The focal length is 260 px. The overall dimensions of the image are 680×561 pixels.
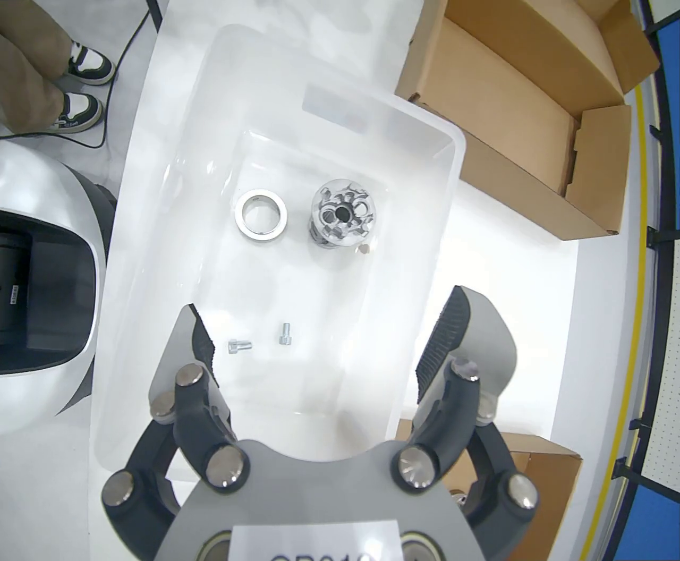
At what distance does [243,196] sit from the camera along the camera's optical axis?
240 millimetres

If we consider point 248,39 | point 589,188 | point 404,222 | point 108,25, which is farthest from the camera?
point 108,25

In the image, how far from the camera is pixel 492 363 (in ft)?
0.251

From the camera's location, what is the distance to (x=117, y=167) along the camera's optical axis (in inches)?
28.82

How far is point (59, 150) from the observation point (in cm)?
69.4

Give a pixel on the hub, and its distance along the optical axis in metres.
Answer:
(342, 213), 0.212 metres

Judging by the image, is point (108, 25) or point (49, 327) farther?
point (108, 25)

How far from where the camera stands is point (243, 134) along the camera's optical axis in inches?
9.92

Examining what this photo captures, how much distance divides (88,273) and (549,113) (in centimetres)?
85.0

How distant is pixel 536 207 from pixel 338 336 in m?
0.300

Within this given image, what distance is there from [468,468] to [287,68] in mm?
457

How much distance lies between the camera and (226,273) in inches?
9.62

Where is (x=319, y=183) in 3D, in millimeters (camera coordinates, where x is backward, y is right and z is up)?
(-271, -14, 98)

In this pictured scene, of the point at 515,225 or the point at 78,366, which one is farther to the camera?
the point at 78,366

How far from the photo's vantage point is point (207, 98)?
18.1 cm

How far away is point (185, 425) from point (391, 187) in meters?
0.276

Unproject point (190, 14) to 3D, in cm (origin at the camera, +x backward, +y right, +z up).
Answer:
(-24.0, -14.6, 27.1)

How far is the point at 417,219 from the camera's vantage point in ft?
0.726
